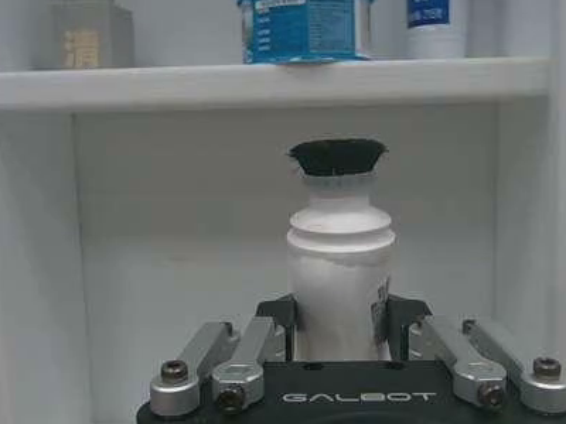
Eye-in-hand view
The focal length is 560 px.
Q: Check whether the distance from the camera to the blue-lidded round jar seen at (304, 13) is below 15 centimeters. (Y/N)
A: N
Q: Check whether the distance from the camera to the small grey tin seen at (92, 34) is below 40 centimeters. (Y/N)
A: Y
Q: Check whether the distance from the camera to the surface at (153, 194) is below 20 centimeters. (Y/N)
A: N
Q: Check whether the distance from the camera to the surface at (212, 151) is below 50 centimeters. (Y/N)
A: Y
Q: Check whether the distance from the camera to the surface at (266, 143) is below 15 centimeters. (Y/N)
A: N
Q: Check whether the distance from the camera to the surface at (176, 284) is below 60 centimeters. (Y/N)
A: Y
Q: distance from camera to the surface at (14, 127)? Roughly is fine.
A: ~29 centimeters
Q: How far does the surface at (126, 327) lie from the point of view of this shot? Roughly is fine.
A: ~37 centimeters
